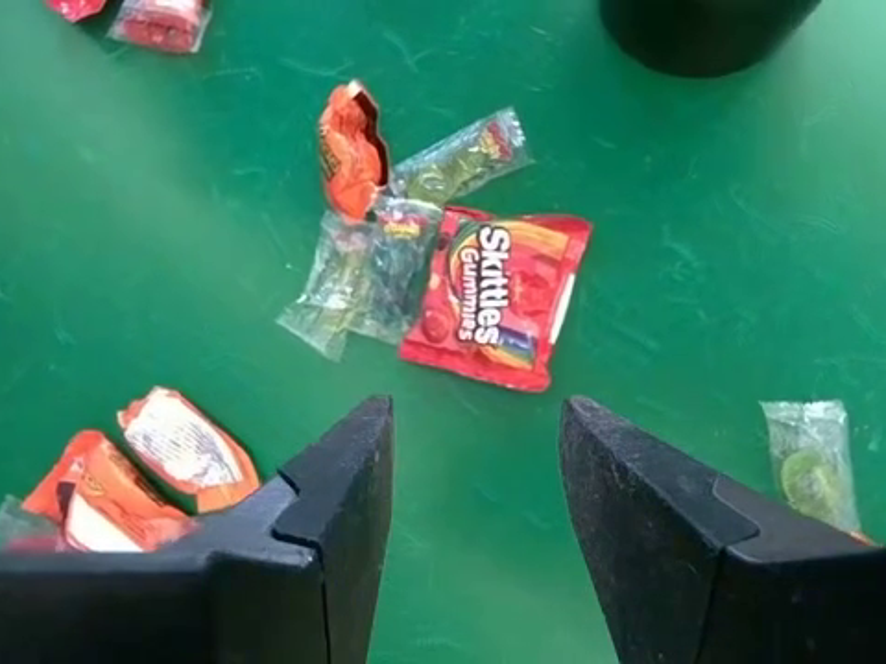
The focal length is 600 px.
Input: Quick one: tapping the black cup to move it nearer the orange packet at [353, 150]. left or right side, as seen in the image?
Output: Right
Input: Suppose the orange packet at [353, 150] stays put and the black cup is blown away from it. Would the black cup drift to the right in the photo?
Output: Yes
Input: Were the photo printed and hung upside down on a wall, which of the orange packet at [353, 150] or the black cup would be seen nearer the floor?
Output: The black cup
